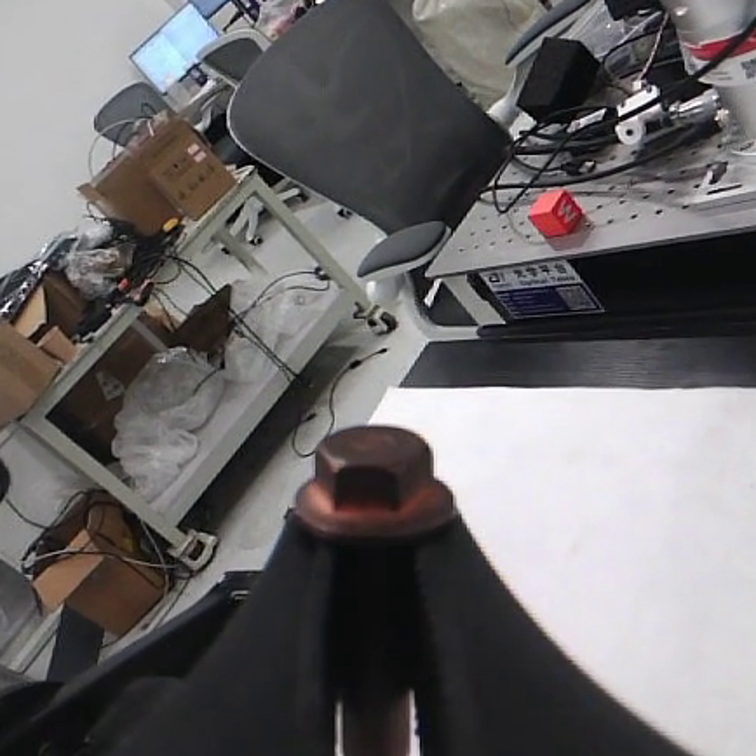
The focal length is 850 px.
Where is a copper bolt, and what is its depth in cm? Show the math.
Location: (377, 486)
Edges: (376, 427), (376, 539)
Span in the image = 539 − 427 = 112 px
True span ≈ 1.4 cm
Distance = focal length × true span ÷ span in the image = 850 × 1.4 ÷ 112 = 10.6 cm
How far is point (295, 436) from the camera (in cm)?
299.9
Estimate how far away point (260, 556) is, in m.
2.596
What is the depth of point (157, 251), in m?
2.919
